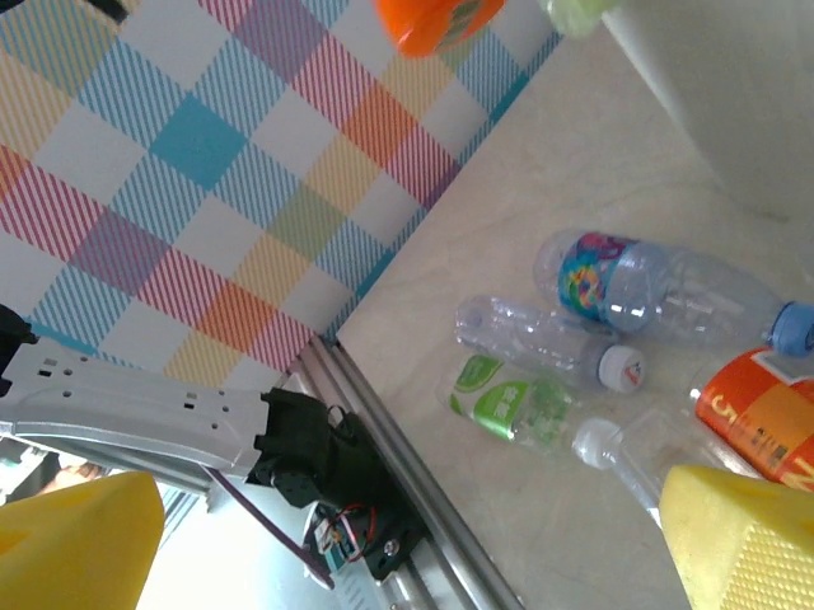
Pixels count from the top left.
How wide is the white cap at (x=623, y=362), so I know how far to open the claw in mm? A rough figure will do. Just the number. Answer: 32
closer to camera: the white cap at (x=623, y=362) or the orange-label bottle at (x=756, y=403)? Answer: orange-label bottle
